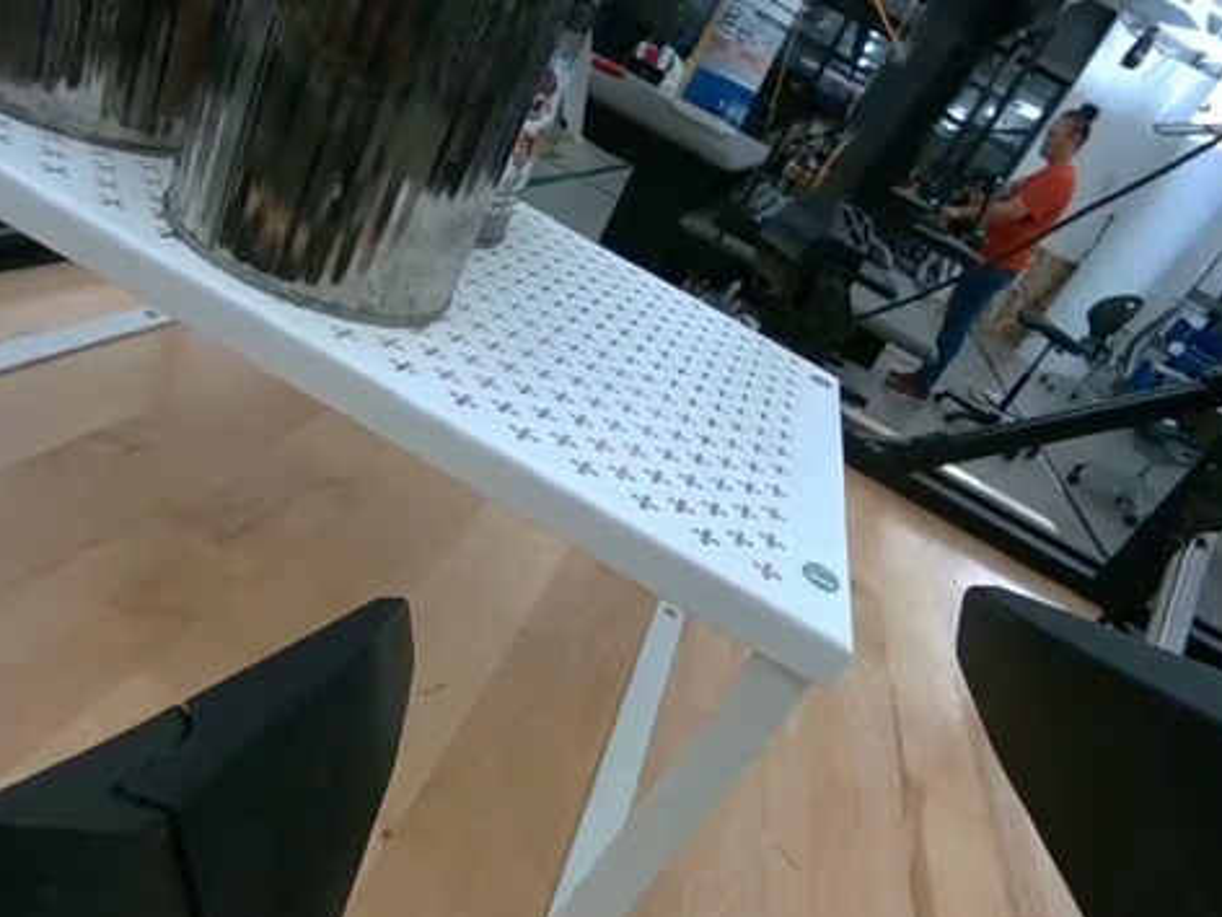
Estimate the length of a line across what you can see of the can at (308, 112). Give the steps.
Real span: about 6.7 cm
Edge pixels: (206, 80), (497, 173)
Span in pixels = sqrt((497 - 206)^2 + (173 - 80)^2) = 305 px
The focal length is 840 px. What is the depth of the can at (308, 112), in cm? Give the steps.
Distance = focal length * real span / span in pixels = 840 * 6.7 / 305 = 18.5 cm
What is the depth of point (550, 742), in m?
0.316
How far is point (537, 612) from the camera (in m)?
0.377
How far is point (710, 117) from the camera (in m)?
1.239
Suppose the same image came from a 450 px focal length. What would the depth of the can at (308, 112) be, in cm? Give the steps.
Distance = focal length * real span / span in pixels = 450 * 6.7 / 305 = 9.9 cm
